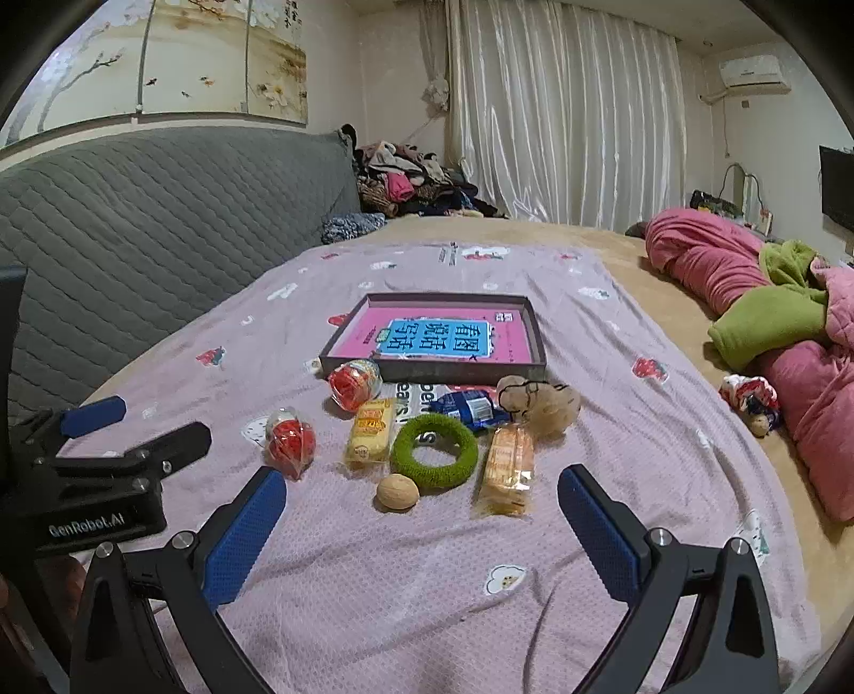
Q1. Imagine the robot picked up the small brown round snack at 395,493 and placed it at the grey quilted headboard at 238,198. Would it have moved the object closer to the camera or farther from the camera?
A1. farther

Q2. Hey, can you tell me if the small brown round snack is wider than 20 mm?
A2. yes

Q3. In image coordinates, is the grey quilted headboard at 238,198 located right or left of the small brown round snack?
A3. left

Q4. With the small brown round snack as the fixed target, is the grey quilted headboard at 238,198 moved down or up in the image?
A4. down

